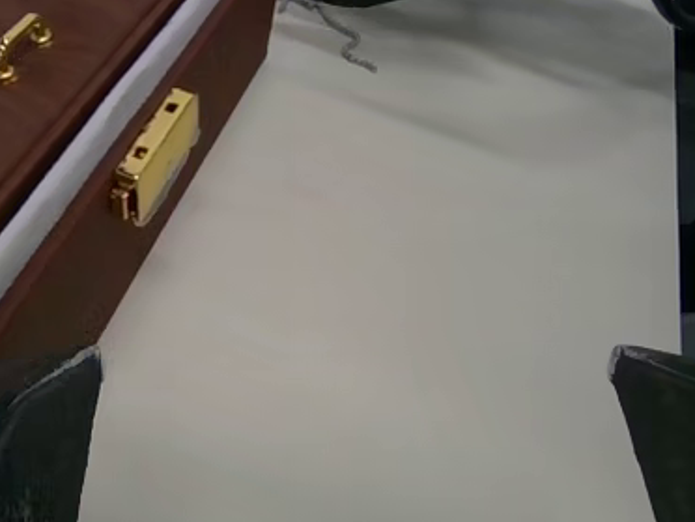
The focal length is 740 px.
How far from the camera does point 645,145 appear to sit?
296 millimetres

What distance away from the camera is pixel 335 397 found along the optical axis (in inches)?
7.66

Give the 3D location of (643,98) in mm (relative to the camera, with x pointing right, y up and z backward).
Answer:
(122, 67, -317)

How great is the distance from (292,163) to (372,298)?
59mm

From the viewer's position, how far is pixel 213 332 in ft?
0.66

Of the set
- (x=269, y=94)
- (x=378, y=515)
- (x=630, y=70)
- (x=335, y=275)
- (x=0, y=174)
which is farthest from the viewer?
(x=630, y=70)

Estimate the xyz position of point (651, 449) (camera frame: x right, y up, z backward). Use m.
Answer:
(0.038, -0.024, -0.093)

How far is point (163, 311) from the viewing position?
7.90 inches

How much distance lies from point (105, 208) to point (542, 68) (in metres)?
0.21

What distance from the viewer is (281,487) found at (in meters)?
0.17

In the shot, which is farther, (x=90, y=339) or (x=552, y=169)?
(x=552, y=169)

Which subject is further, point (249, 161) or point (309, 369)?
point (249, 161)

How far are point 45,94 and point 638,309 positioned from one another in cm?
18.5

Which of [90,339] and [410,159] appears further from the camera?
[410,159]

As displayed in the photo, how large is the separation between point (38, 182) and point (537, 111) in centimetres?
20.6

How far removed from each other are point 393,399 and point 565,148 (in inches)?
5.32

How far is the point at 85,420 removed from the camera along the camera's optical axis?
3.48 inches

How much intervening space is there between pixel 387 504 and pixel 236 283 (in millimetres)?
76

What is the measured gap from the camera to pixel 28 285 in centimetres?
13.5

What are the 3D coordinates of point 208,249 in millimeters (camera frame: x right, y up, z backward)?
(-41, 3, -217)

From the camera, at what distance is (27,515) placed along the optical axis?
0.223 feet

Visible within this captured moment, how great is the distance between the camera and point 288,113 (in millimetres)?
263

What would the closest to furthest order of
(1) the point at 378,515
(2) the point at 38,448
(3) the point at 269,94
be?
1. (2) the point at 38,448
2. (1) the point at 378,515
3. (3) the point at 269,94
